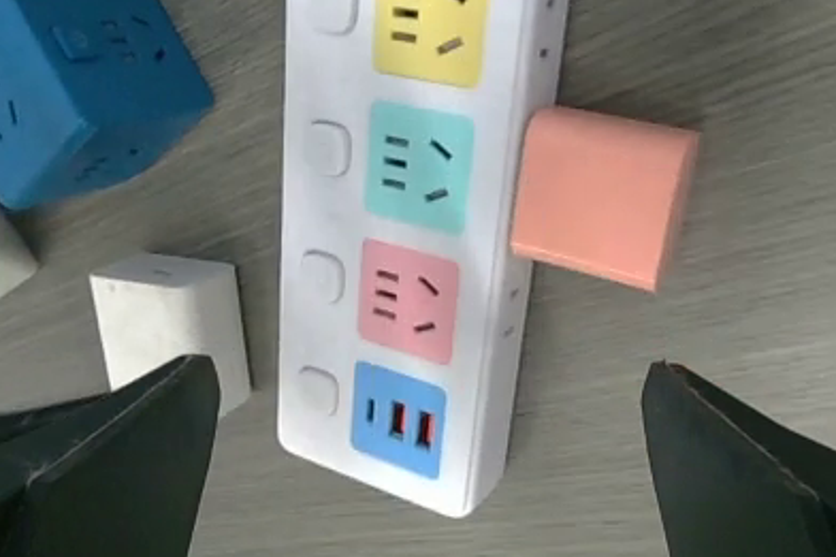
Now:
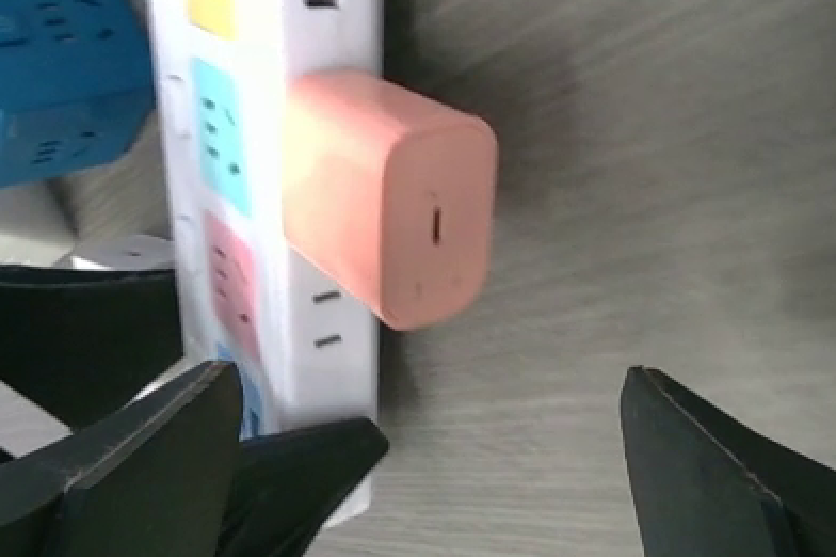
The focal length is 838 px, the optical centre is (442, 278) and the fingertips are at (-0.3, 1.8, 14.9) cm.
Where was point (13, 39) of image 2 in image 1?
[89, 55]
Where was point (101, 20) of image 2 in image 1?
[154, 40]
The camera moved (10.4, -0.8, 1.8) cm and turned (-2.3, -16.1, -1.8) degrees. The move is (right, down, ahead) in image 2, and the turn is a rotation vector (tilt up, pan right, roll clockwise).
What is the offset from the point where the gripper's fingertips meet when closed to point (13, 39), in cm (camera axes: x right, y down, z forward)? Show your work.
Same point in image 1: (89, 55)
Lens distortion: small
Without the rotation = (89, 55) rotated by (2.3, 16.1, 1.8) degrees = (348, 29)
Disparity in x = 348 - 13 = 335 px
Pixels from centre = 348 - 442 = -94 px
Depth = (focal length × move right - pixels from centre × move ahead) / disparity = (838 × 10.4 - (-94) × 1.8) / 335 = (8715.2 - (-169.2)) / 335 = 8884.4 / 335 = 26.5 cm
Right of the camera = (x - centre x) × depth / focal length = (13 - 442) × 26.5 / 838 = -13.6 cm
Down from the camera = (y - centre y) × depth / focal length = (39 - 278) × 26.5 / 838 = -7.6 cm
Offset = (right, down, depth) - fingertips = (-13.6, -7.6, 26.5) - (-0.3, 1.8, 14.9) = (-13.3, -9.4, 11.6) cm
Between the fingers? no
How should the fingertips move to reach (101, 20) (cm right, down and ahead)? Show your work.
Same point in image 1: (154, 40)
Lens distortion: small
Without the rotation = (154, 40) rotated by (2.3, 16.1, 1.8) degrees = (406, 12)
Disparity in x = 406 - 101 = 305 px
Pixels from centre = 406 - 442 = -36 px
Depth = (focal length × move right - pixels from centre × move ahead) / disparity = (838 × 10.4 - (-36) × 1.8) / 305 = (8715.2 - (-64.8)) / 305 = 8780 / 305 = 28.8 cm
Right of the camera ≈ -11.8 cm
Down from the camera ≈ -9.0 cm
Offset = (right, down, depth) - fingertips = (-11.8, -9.0, 28.8) - (-0.3, 1.8, 14.9) = (-11.5, -10.8, 13.9) cm
Between the fingers? no
